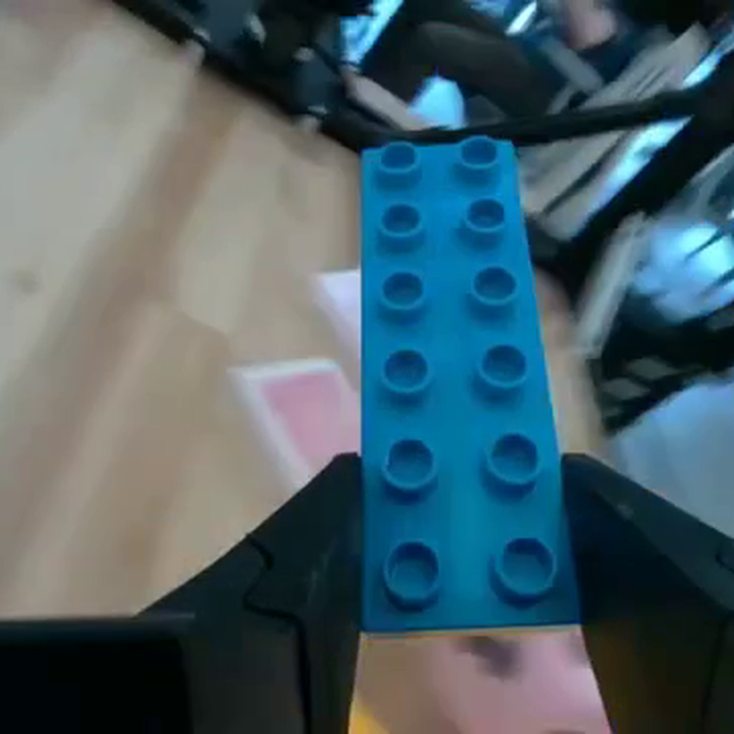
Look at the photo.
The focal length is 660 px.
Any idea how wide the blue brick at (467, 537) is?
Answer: 0.03m.
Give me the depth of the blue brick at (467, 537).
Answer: 0.10m.
